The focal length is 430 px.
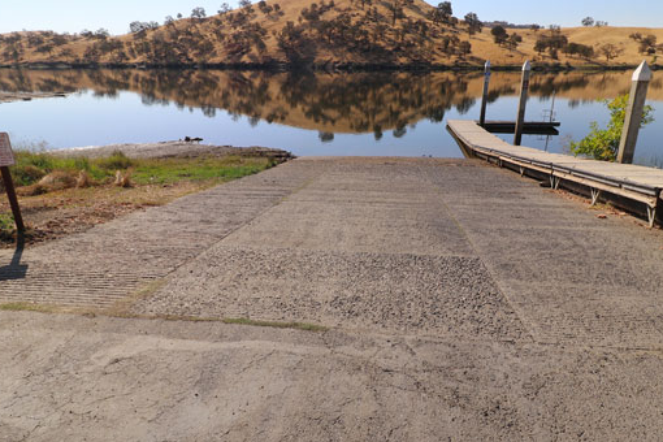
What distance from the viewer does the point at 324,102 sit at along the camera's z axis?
52680mm

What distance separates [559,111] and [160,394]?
154 ft

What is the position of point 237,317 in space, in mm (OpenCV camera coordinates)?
(-975, 1015, 4552)

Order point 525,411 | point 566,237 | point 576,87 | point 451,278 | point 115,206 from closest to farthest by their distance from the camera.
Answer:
point 525,411, point 451,278, point 566,237, point 115,206, point 576,87

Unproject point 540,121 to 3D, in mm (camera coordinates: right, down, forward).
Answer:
(17241, -8190, 34740)

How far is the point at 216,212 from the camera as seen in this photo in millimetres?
8947

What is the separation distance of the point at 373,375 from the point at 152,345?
2.09m

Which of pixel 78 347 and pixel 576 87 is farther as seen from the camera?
pixel 576 87

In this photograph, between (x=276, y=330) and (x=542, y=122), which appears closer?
(x=276, y=330)

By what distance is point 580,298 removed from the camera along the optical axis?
15.6 ft

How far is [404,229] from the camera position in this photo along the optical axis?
298 inches

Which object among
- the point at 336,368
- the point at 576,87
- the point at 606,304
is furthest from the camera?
the point at 576,87

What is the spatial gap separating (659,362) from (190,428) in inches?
153

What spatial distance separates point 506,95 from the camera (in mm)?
57848

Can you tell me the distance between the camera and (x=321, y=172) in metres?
14.7

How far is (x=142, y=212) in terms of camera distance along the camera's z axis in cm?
902

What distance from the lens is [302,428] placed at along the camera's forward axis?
3029 millimetres

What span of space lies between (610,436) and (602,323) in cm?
169

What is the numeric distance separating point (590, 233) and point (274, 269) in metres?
5.35

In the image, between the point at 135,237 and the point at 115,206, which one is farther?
the point at 115,206

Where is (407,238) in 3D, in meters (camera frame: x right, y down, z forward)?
(1.27, 0.29, 7.06)

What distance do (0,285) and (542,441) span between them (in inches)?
238

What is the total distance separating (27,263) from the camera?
6.12m
